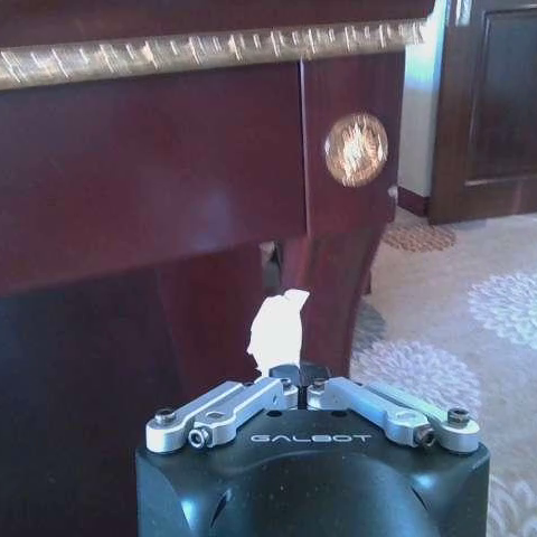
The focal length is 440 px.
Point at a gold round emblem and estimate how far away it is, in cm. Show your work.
Position in the image: (357, 149)
Edge pixels: (355, 113), (355, 186)
Size in pixels = 186 - 113 = 73 px
Actual size ≈ 4.6 cm
Distance = focal length * actual size / size in pixels = 440 * 4.6 / 73 = 27.7 cm
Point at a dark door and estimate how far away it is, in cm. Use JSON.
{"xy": [533, 101], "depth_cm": 169.8}
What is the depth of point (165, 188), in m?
0.251
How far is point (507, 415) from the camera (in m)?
0.966
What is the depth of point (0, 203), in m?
0.226
